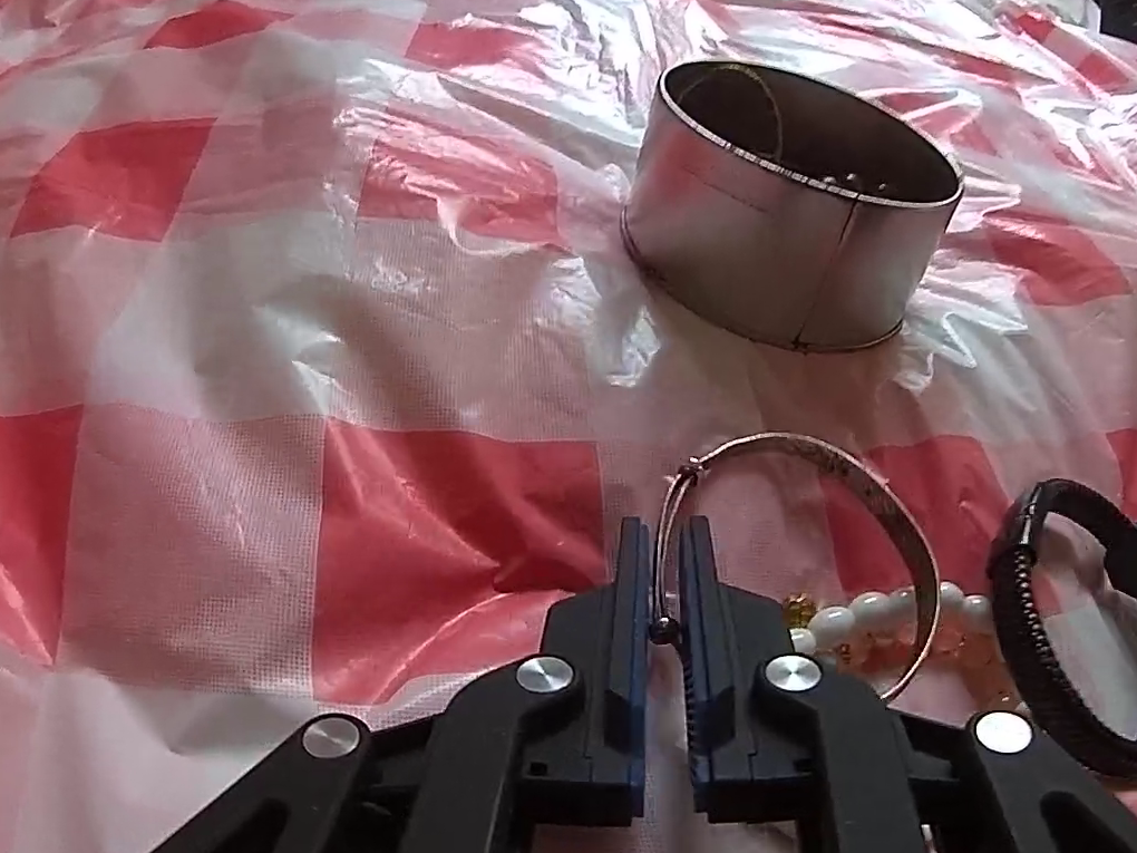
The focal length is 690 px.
Q: If the camera swivels sideways, in which direction, right or left, does the round metal tin seen at [787, 203] get centred before it is lost?
1) left
2) right
A: 2) right
Q: To get the round metal tin seen at [787, 203] centred in the shot as soon as possible, should the camera turn right or left?
1) right
2) left
A: 1) right
